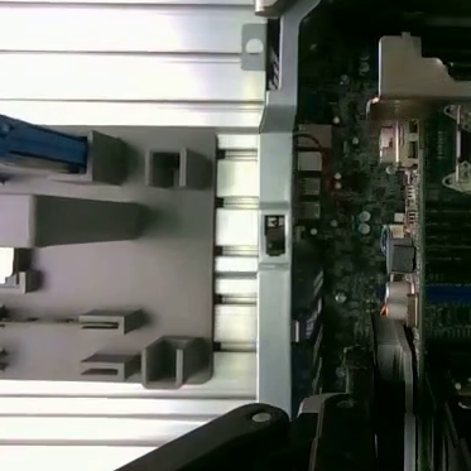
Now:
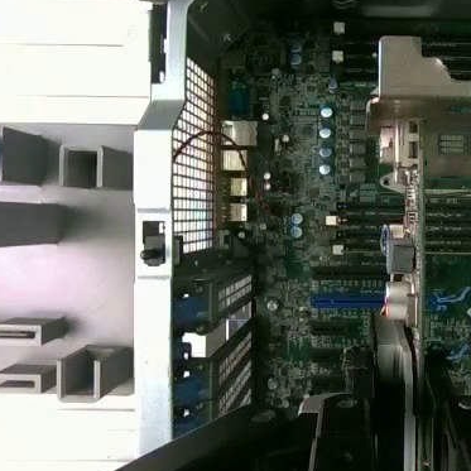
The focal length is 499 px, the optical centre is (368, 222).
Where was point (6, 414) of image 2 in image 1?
[86, 401]
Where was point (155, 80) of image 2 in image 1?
[268, 87]
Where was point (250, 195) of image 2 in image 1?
[322, 194]
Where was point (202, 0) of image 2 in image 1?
[309, 15]
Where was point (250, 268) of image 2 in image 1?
[321, 262]
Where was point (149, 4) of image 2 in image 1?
[263, 18]
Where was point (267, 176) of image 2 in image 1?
[337, 176]
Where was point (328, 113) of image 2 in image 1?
hidden
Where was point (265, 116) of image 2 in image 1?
[336, 120]
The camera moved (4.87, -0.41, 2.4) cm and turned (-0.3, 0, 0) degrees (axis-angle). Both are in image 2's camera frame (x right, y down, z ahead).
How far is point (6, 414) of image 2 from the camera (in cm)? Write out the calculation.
Same point in image 1: (86, 401)
Lens distortion: too large to triangulate
Depth: about 38.6 cm
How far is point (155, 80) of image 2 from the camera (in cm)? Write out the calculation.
Same point in image 1: (268, 87)
Lens distortion: small
With the camera's turn undone = (268, 87) rotated by (0.3, 0, 0) degrees = (268, 84)
Disparity in x = 268 - 155 = 113 px
Pixels from centre = 268 - 368 = -100 px
Depth = (focal length * move right - pixels from centre * move ahead) / disparity = (499 * 4.87 - (-100) * 2.4) / 113 = (2430.13 - (-240)) / 113 = 2670.13 / 113 = 23.6 cm
